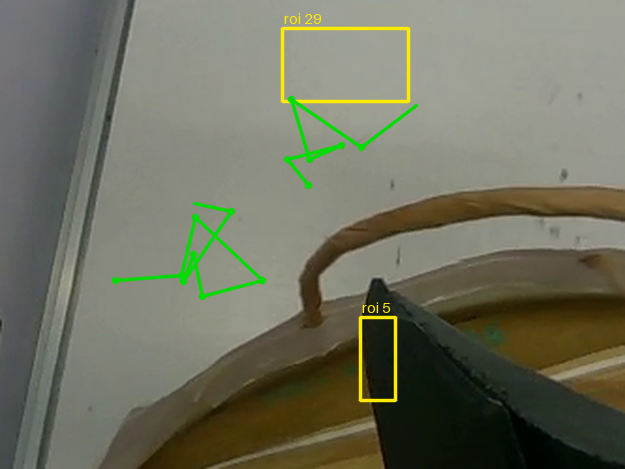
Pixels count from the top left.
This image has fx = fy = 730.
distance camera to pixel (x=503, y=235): 48.2 cm
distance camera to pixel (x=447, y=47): 51.1 cm
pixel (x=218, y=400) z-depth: 23.2 cm
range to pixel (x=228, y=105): 51.5 cm
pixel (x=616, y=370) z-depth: 22.4 cm
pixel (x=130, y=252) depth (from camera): 49.8 cm
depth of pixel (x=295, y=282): 48.5 cm
